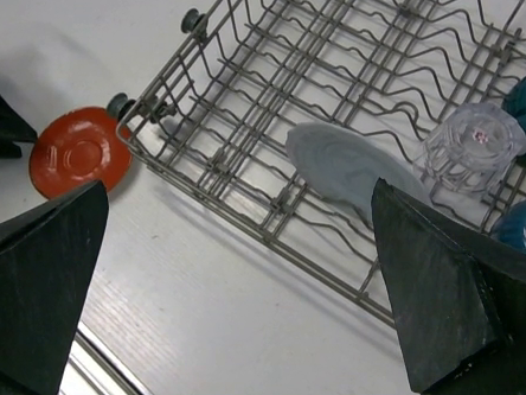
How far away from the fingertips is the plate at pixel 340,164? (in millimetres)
276 mm.

